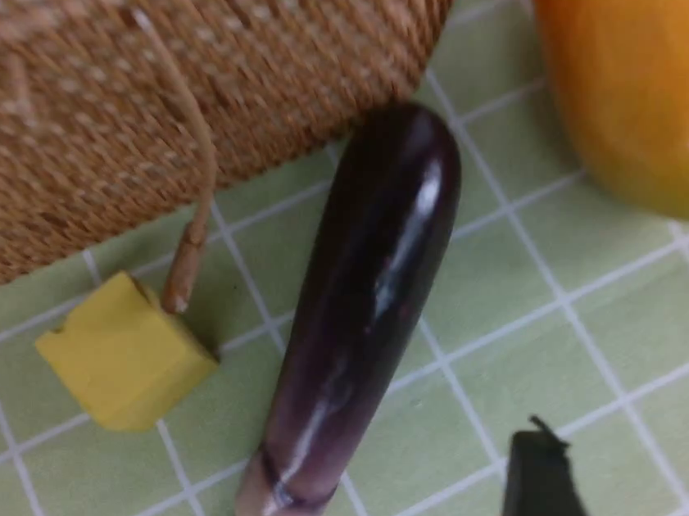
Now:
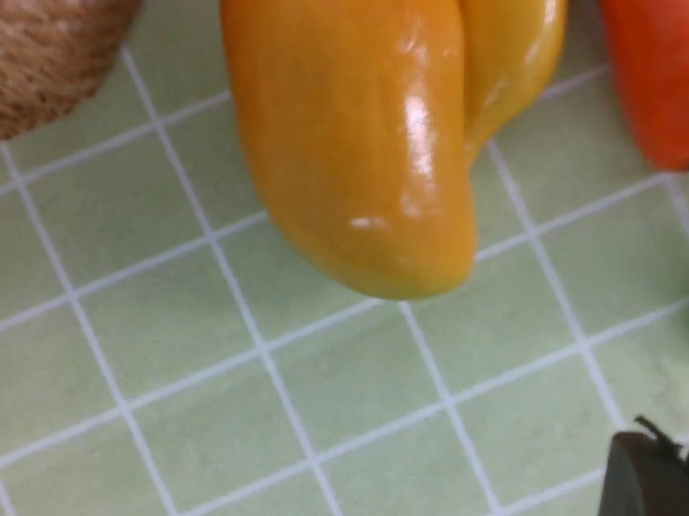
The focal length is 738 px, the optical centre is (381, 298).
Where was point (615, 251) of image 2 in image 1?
out of view
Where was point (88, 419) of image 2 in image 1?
[412, 372]
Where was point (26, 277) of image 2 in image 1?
hidden
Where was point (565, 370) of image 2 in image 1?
out of view
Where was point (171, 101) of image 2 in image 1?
[467, 104]
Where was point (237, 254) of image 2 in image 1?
[530, 221]
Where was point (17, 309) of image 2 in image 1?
hidden
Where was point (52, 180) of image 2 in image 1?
hidden
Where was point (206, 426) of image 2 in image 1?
[520, 373]
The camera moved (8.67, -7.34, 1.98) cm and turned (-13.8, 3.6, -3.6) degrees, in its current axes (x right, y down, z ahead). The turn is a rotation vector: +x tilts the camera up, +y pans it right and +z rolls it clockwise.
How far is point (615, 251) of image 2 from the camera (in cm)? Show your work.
Same point in image 1: out of view, so can't triangulate
Depth ≈ 23.8 cm
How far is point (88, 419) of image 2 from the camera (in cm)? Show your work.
Same point in image 1: (412, 372)
Lens distortion: small
With the camera's turn undone = (412, 372) rotated by (13.8, -3.6, 3.6) degrees = (366, 194)
Disparity in x = 366 − 88 = 278 px
Pixels from centre = 366 − 381 = -15 px
Depth = (focal length × move right − pixels from centre × move ahead) / disparity = (738 × 8.67 − (-15) × 1.98) / 278 = (6398.46 − (-29.7)) / 278 = 6428.16 / 278 = 23.1 cm
